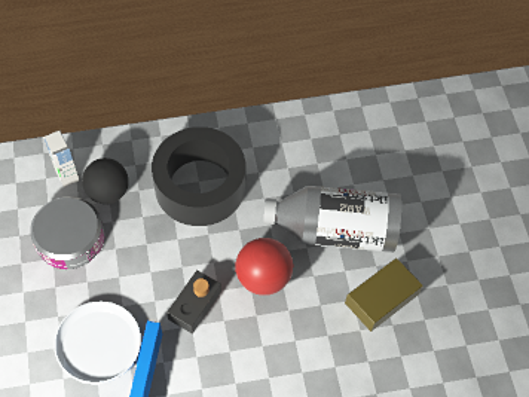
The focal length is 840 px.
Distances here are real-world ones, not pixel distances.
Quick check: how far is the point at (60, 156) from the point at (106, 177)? 6 cm
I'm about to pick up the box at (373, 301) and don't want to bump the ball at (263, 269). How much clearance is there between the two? 7 cm
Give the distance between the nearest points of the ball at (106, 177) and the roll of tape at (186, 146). 3 cm
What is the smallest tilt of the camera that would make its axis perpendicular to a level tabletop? 30 deg
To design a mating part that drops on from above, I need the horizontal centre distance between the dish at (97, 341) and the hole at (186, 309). 11 cm
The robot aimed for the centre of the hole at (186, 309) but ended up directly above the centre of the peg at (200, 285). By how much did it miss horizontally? 3 cm
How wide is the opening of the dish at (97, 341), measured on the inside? 10 cm
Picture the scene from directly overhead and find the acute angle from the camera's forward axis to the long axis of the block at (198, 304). 27 deg
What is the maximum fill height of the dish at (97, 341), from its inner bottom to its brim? 1 cm
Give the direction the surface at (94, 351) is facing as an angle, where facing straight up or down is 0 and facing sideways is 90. 0 deg
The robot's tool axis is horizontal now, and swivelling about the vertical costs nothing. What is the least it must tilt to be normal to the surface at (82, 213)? 89 deg
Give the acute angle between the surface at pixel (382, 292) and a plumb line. 90 deg
